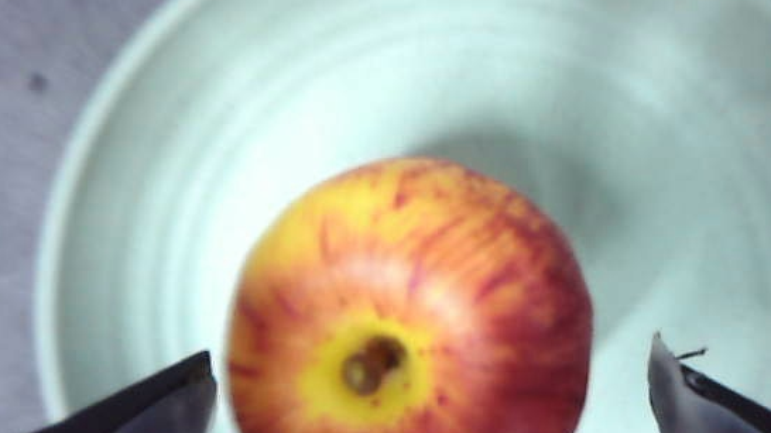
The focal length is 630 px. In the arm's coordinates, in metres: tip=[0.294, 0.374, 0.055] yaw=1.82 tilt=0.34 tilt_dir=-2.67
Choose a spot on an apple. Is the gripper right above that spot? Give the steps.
Apple: at (413, 332)
Going straight down, the gripper lands at: (437, 368)
Offset right in the picture ~ -0.002 m
Offset up in the picture ~ 0.013 m
Picture right, in the arm's axes = (cos(yaw), sin(yaw)) = (cos(1.82), sin(1.82)) = (-0.247, 0.969)
Picture up, in the arm's axes = (-sin(yaw), cos(yaw)) = (-0.969, -0.247)
Move = offset right * picture right + offset up * picture up = -0.002 * (-0.247, 0.969) + 0.013 * (-0.969, -0.247) = (-0.012, -0.005) m
New position = tip + move = (0.294, 0.374) + (-0.012, -0.005) = (0.282, 0.369) m
Length of the move = sqrt((-0.012)**2 + (-0.005)**2) = 0.013 m
Lined up (within 0.02 m)? 0.013 < 0.02, so yes
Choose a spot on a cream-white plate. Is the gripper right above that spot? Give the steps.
Cream-white plate: at (588, 57)
Going straight down, the gripper lands at: (437, 368)
Offset right in the picture ~ 0.035 m
Offset up in the picture ~ 0.073 m
Picture right, in the arm's axes = (cos(yaw), sin(yaw)) = (cos(1.82), sin(1.82)) = (-0.247, 0.969)
Picture up, in the arm's axes = (-sin(yaw), cos(yaw)) = (-0.969, -0.247)
Move = offset right * picture right + offset up * picture up = 0.035 * (-0.247, 0.969) + 0.073 * (-0.969, -0.247) = (-0.079, 0.016) m
New position = tip + move = (0.294, 0.374) + (-0.079, 0.016) = (0.215, 0.390) m
Length of the move = sqrt((-0.079)**2 + 0.016**2) = 0.081 m
Lined up (within 0.02 m)? 0.081 >= 0.02, so no
